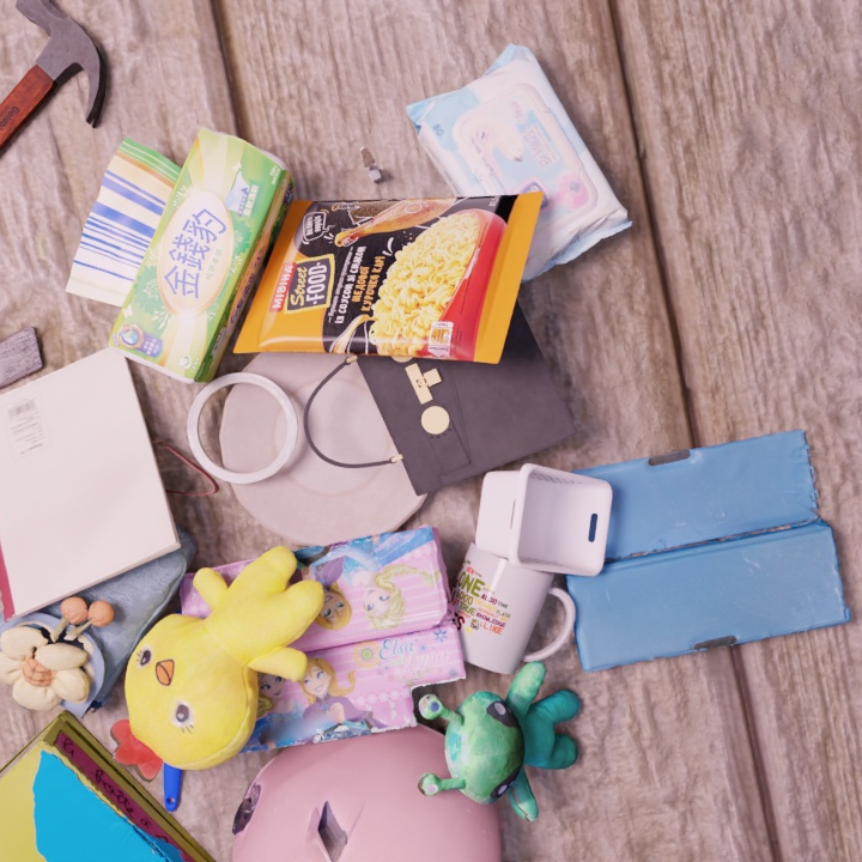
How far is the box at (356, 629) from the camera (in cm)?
90.9
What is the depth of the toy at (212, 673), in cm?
87.2
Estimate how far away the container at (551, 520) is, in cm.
89.0
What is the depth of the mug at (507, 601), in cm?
92.5
